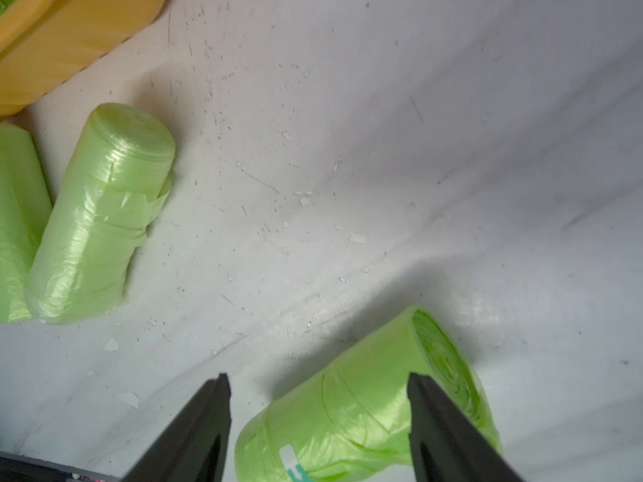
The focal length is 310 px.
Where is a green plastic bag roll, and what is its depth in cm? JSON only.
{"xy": [114, 186], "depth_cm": 17.3}
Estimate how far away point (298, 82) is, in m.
0.17
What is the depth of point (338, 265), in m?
0.18
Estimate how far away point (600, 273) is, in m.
0.14
